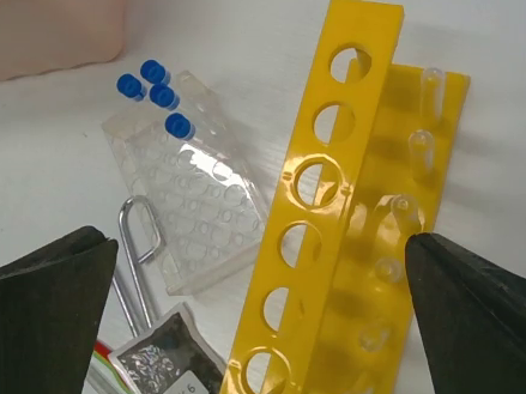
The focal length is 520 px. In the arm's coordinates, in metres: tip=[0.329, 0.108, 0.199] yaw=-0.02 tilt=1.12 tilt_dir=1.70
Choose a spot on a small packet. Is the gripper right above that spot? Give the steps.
Small packet: pixel (169, 375)
Going straight down, the gripper lands at: (322, 260)
Offset right in the picture: about -0.115 m
Offset up in the picture: about -0.068 m
Picture right, in the arm's axes = (cos(yaw), sin(yaw)) = (cos(-0.02), sin(-0.02)) = (1.000, -0.020)
Picture up, in the arm's axes = (-sin(yaw), cos(yaw)) = (0.020, 1.000)
Move = offset right * picture right + offset up * picture up = -0.115 * (1.000, -0.020) + (-0.068) * (0.020, 1.000) = (-0.116, -0.066) m
Target = tip + move = (0.329, 0.108) + (-0.116, -0.066) = (0.213, 0.042) m
Distance to move = sqrt((-0.116)^2 + (-0.066)^2) = 0.133 m
Lined up (within 0.02 m)? 0.133 >= 0.02, so no
